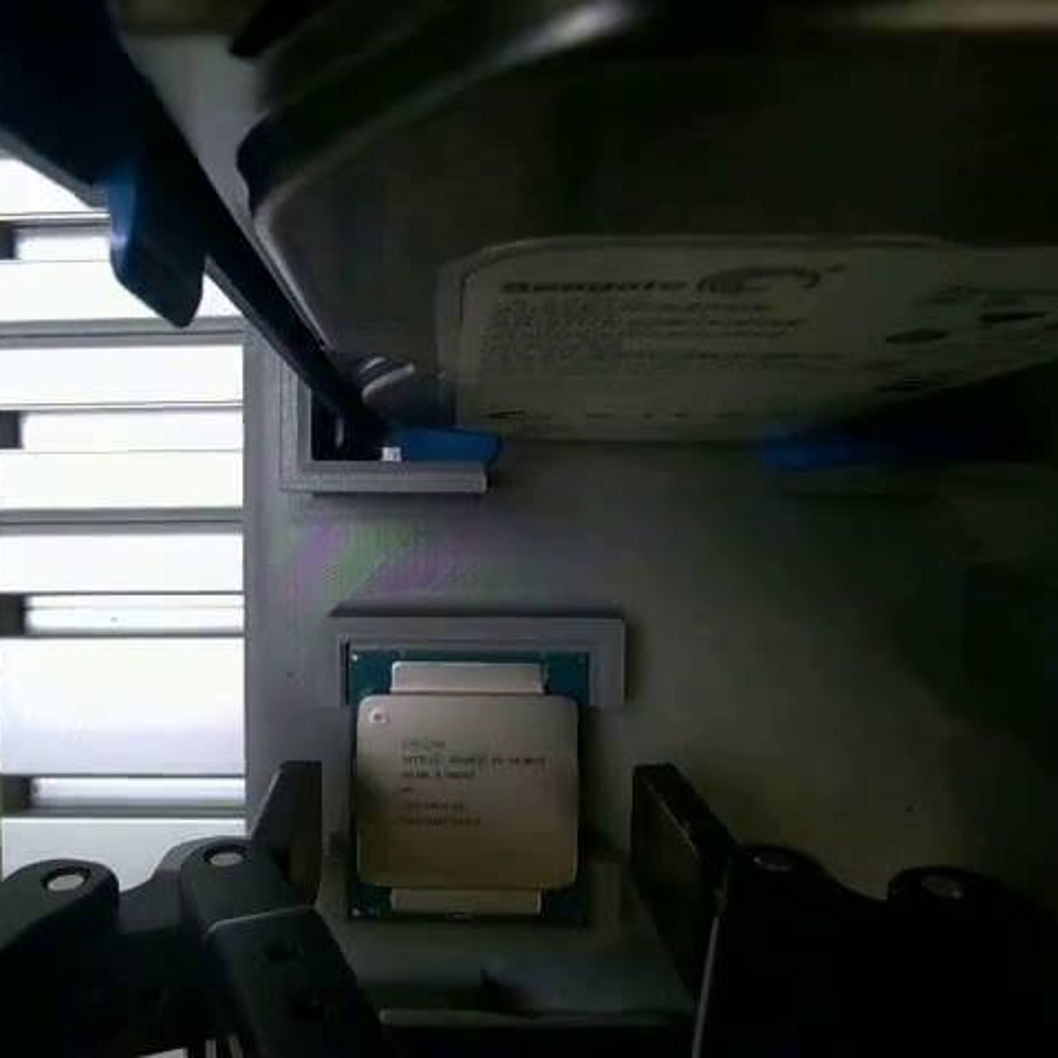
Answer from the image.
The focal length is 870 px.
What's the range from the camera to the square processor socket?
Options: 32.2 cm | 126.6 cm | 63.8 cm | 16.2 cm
16.2 cm
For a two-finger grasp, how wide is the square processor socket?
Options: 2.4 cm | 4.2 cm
4.2 cm
